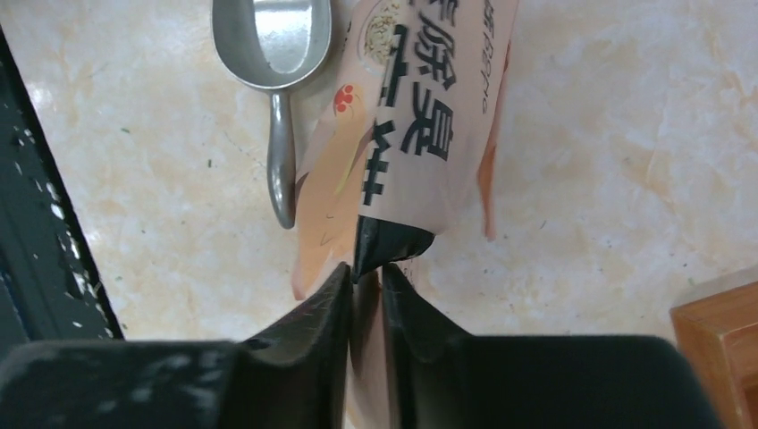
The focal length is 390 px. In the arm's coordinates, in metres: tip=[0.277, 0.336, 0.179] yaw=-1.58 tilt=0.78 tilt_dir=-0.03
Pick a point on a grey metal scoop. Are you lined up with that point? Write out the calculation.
Grey metal scoop: at (272, 33)
Where the gripper would land if lowered vertically: (368, 270)
Offset right in the picture ~ -0.073 m
Offset up in the picture ~ 0.145 m
Picture right, in the arm's axes = (cos(yaw), sin(yaw)) = (cos(-1.58), sin(-1.58)) = (-0.009, -1.000)
Picture up, in the arm's axes = (-sin(yaw), cos(yaw)) = (1.000, -0.009)
Move = offset right * picture right + offset up * picture up = -0.073 * (-0.009, -1.000) + 0.145 * (1.000, -0.009) = (0.146, 0.072) m
Goal = tip + move = (0.277, 0.336) + (0.146, 0.072) = (0.423, 0.408) m
Length of the move = sqrt(0.146**2 + 0.072**2) = 0.163 m
Lined up (within 0.02 m)? 0.163 >= 0.02, so no
